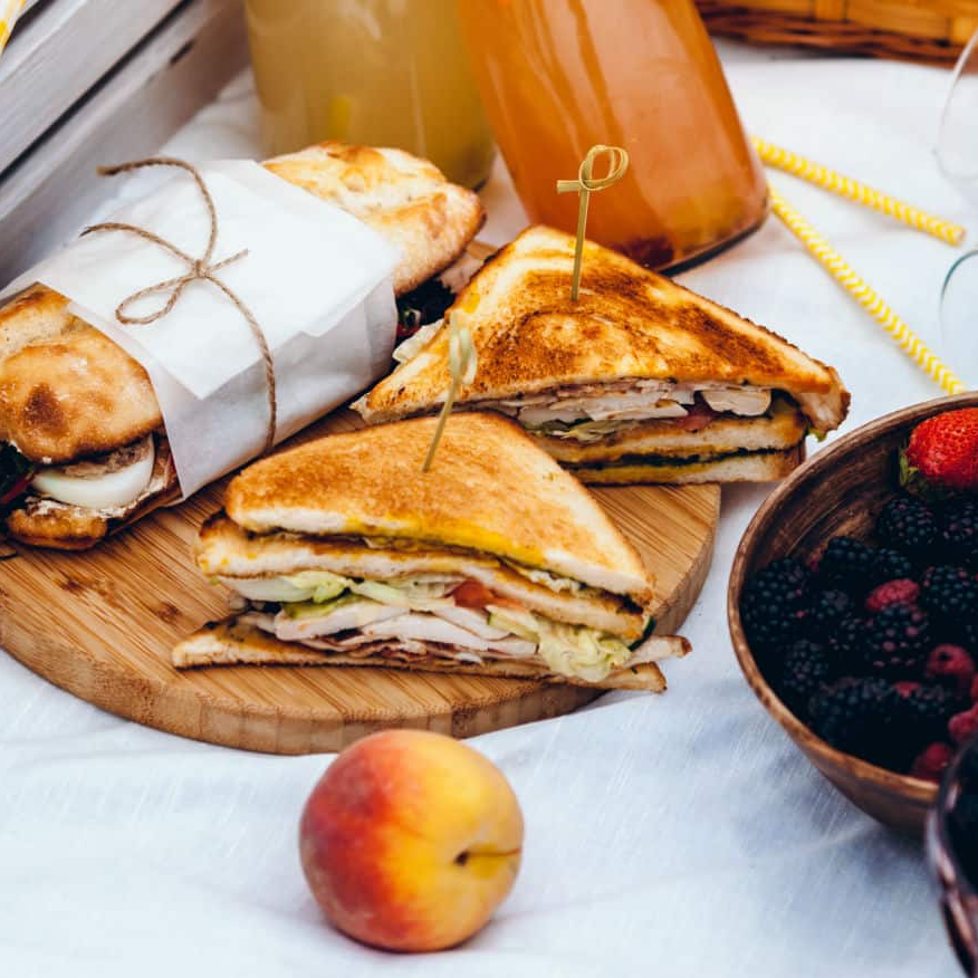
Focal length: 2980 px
What's the camera's distance to the sandwich wrapped in white paper? In centimetres, please. Answer in a sentence. I'd estimate 87.1 centimetres.
